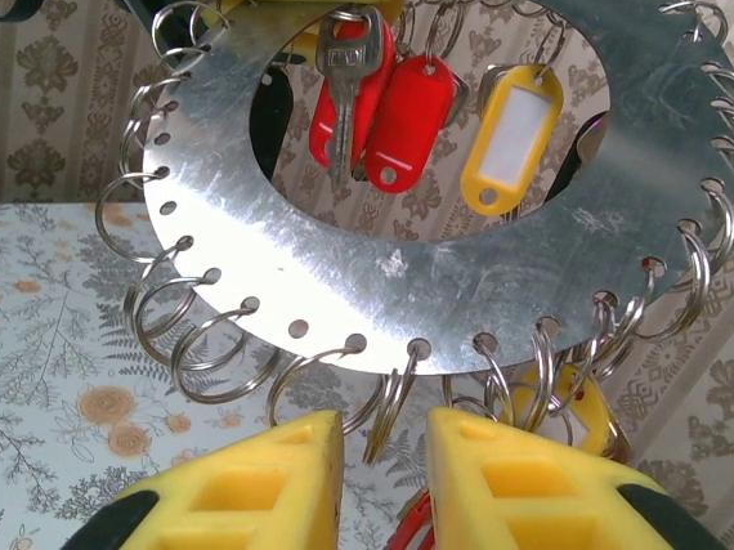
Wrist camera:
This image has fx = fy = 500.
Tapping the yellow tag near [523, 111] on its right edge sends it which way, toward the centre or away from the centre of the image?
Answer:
toward the centre
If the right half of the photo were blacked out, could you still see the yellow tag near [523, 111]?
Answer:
no
